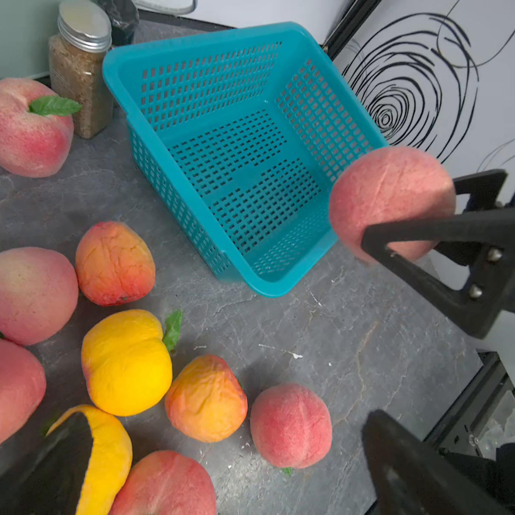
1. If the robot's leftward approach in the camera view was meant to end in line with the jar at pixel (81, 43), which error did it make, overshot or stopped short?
stopped short
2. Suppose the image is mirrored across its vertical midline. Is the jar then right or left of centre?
right
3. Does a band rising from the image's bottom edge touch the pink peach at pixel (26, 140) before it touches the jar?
yes
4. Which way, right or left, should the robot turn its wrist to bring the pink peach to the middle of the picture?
left
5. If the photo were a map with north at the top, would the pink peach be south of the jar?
yes
